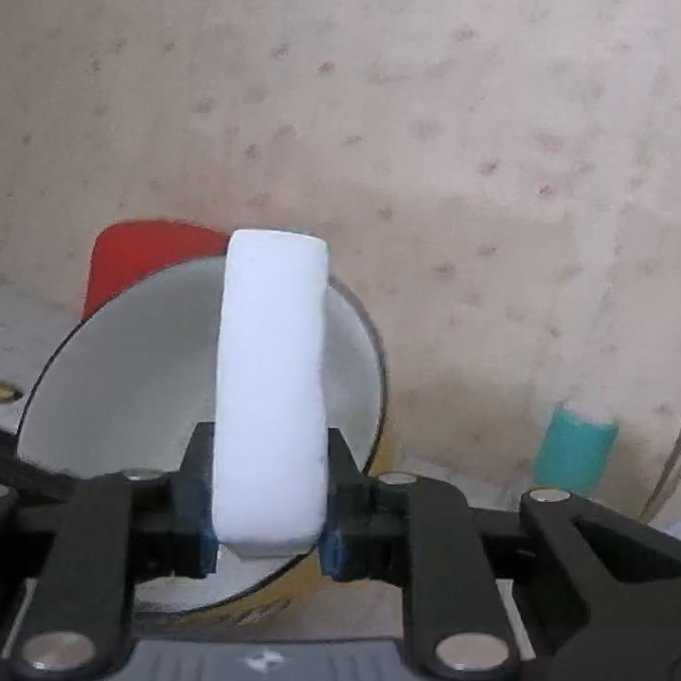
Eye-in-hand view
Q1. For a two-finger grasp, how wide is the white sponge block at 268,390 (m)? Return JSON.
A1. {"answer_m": 0.016}

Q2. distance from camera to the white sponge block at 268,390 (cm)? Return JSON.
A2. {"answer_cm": 10.5}

